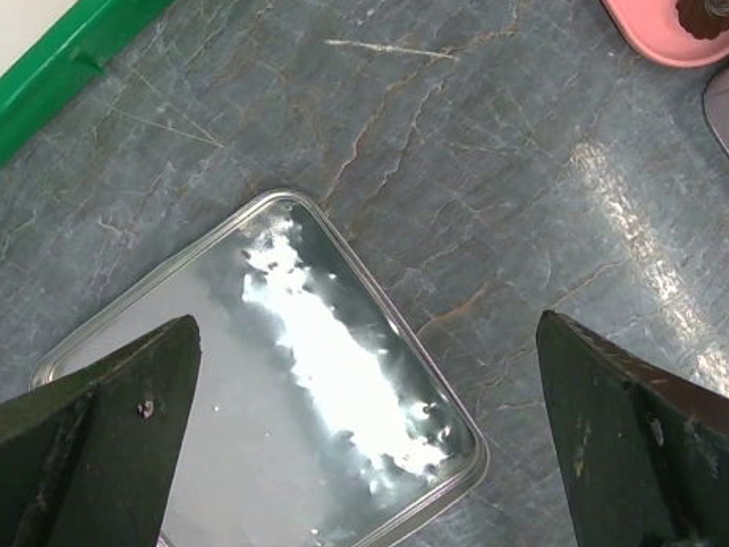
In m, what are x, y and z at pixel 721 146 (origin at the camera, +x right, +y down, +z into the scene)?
(0.178, -0.063, 0.301)

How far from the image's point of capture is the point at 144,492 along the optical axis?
116 mm

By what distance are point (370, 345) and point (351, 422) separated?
0.140ft

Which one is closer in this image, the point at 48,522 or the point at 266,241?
the point at 48,522

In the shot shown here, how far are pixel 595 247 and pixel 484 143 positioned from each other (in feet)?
0.254

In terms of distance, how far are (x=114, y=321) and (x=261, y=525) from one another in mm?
135

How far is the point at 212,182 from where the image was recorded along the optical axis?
32.2 cm

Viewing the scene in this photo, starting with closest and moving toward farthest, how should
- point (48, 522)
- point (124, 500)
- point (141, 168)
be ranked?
point (48, 522) < point (124, 500) < point (141, 168)

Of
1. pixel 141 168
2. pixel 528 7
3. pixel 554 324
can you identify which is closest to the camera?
pixel 554 324

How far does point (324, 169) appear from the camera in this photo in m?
0.317

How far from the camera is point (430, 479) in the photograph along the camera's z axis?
331 mm

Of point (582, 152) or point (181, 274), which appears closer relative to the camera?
point (582, 152)

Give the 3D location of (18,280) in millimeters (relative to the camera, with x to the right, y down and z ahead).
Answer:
(-186, 4, 335)

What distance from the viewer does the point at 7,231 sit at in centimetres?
33.2

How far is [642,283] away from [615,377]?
0.771ft

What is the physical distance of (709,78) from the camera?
29.9 centimetres

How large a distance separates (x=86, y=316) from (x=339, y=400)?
0.143m

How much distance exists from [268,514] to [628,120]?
0.278m

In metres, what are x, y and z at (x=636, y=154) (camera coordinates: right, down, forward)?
(0.137, -0.060, 0.306)

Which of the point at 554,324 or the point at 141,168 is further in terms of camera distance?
the point at 141,168

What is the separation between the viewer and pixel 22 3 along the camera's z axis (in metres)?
0.307

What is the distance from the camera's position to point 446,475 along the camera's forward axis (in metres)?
0.330

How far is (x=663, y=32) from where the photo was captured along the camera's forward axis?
0.295m
